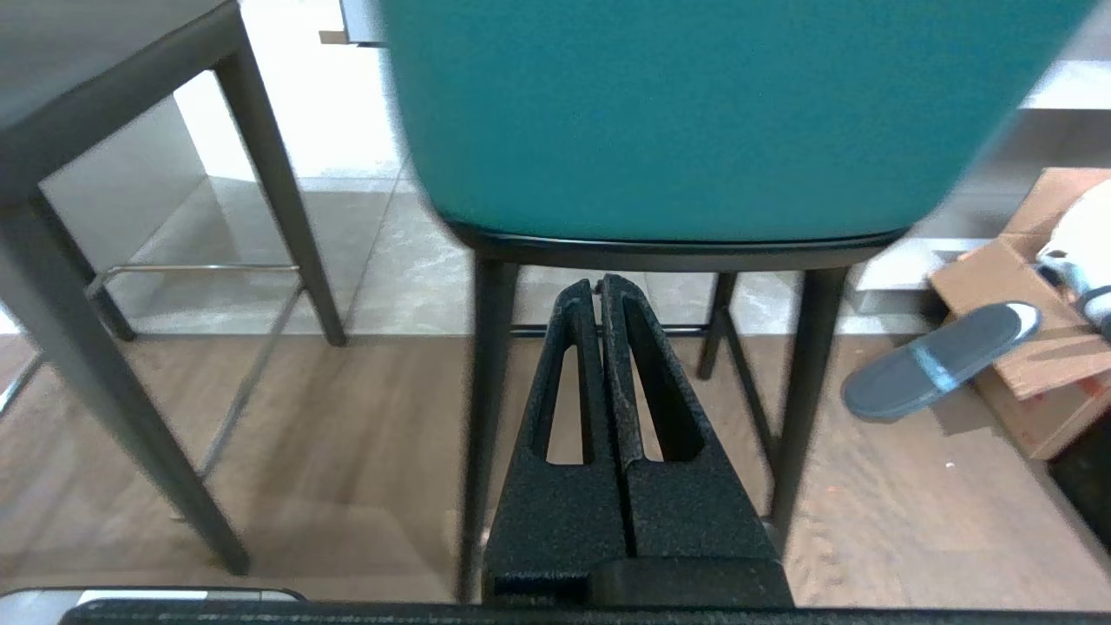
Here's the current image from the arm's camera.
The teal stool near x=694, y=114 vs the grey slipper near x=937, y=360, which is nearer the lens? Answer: the teal stool
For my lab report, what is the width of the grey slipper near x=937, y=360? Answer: 0.099 m
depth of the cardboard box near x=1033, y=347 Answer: 0.815 m
